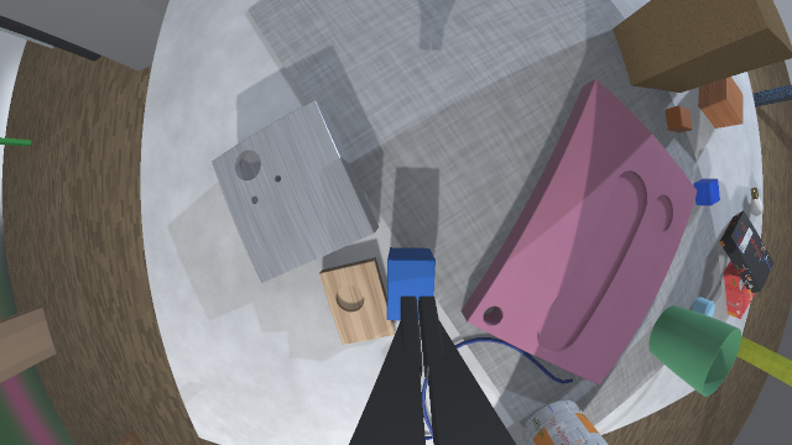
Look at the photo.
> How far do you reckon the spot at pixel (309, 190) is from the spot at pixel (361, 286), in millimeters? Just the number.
79
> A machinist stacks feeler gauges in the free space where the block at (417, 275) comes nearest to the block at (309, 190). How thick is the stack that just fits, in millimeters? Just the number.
17
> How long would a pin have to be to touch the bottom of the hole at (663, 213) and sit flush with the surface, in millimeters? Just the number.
4
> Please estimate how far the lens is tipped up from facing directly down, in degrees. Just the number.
5
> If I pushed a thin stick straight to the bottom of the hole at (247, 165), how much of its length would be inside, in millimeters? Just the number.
8
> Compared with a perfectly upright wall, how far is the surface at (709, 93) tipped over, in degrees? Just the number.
0
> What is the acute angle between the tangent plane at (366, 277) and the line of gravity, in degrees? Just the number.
90
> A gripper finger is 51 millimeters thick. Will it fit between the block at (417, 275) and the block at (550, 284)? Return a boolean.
false
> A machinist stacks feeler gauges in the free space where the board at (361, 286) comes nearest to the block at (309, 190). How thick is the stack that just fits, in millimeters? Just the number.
12
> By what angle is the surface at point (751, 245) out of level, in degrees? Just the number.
29
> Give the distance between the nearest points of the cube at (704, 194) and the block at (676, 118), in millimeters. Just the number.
59
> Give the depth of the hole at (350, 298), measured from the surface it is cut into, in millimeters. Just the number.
4
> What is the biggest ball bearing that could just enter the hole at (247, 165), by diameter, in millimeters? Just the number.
21
